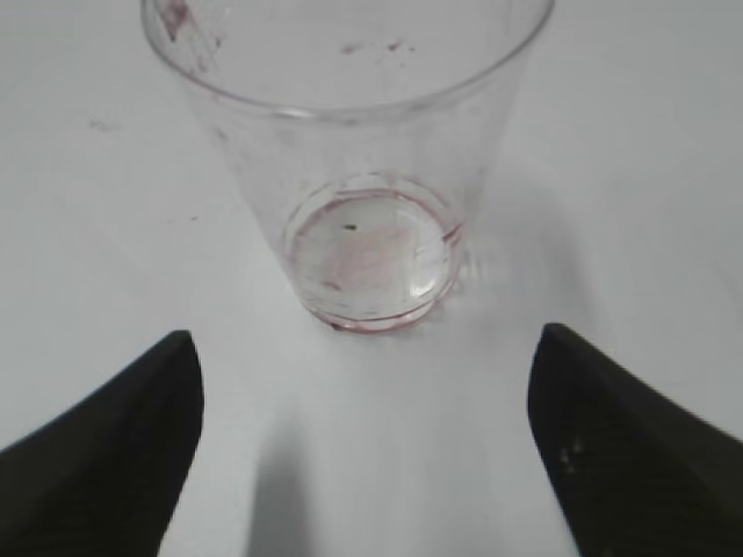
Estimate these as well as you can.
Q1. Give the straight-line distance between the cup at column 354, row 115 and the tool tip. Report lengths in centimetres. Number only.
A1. 6

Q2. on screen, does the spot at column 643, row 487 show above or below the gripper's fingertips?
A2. below

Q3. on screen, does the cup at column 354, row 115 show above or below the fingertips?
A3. above

